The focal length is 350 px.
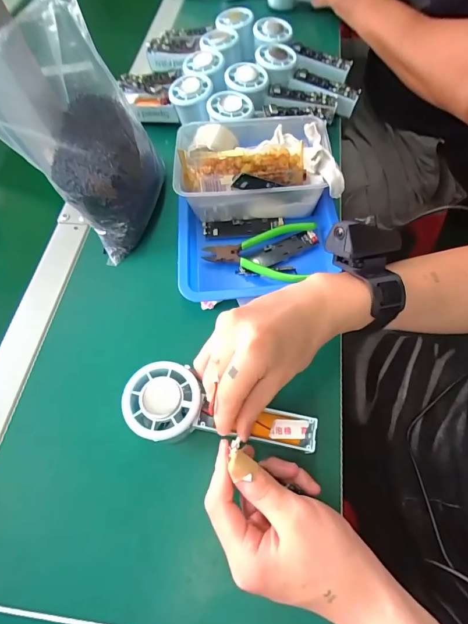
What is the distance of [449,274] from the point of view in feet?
1.010

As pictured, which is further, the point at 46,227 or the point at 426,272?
the point at 46,227

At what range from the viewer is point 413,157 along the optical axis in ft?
2.050

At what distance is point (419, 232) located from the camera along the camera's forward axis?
869 millimetres

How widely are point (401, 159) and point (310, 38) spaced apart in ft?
1.026

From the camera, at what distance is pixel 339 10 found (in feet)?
1.851

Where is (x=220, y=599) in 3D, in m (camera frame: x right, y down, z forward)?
(-0.009, 0.209, 0.269)

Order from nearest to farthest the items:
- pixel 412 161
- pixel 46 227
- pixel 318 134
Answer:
pixel 318 134, pixel 412 161, pixel 46 227

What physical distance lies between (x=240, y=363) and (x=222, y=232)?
0.699 ft

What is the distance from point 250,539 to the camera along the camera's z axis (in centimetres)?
22.6

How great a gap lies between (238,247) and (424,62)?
34.5 centimetres

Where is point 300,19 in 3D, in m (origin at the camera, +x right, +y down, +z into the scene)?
(0.126, -0.552, 0.628)

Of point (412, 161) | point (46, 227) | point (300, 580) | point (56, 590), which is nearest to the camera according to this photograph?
point (300, 580)

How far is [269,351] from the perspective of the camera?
23.2cm

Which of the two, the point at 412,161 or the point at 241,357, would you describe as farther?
the point at 412,161

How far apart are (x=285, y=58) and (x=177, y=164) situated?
25.0 cm

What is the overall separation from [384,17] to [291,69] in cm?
18.2

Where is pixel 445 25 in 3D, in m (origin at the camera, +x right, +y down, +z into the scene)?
(0.264, -0.358, 0.408)

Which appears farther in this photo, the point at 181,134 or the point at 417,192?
the point at 417,192

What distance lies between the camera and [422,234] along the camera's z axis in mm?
876

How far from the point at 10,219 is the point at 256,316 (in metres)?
0.656

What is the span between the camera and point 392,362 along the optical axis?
38.8 cm

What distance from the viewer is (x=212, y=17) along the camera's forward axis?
0.723 meters
